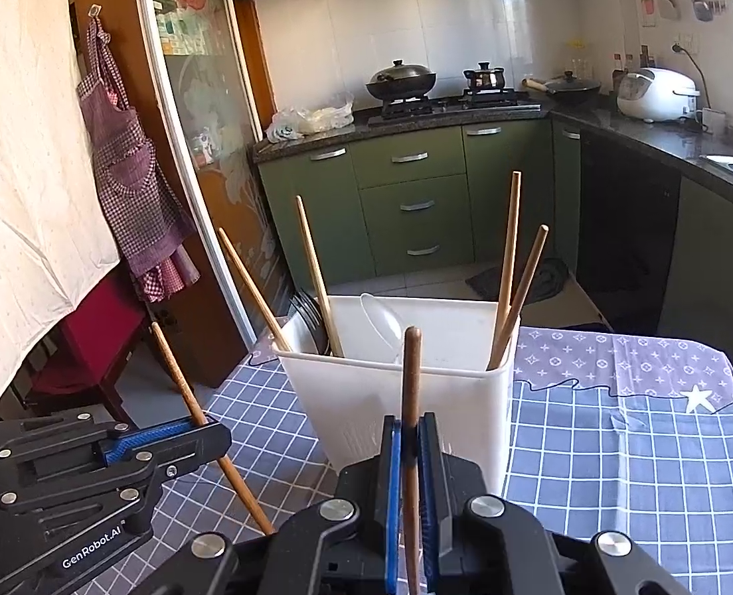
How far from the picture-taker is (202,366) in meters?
1.602

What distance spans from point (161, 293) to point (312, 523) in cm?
146.5

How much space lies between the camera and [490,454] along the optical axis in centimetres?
22.6

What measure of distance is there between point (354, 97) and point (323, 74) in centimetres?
20.9

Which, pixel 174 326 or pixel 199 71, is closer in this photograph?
pixel 199 71

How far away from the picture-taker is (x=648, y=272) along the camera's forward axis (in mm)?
1012

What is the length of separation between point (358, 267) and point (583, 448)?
5.524 feet

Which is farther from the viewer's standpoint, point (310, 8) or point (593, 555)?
point (310, 8)

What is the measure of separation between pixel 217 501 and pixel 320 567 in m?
0.337

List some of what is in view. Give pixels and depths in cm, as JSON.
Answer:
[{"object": "darker brown wooden chopstick", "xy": [410, 379], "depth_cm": 11.3}]

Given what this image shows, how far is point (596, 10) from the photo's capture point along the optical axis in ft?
4.813

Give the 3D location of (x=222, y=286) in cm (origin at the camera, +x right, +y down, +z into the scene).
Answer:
(-48.3, -4.1, 131.8)

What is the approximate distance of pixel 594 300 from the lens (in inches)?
57.18

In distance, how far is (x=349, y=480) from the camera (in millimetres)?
92

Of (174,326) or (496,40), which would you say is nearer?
(174,326)

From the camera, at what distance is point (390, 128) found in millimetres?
1591

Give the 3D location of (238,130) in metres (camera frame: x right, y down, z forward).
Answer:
(-0.549, -0.713, 1.581)

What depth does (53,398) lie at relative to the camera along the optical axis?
1.109 meters
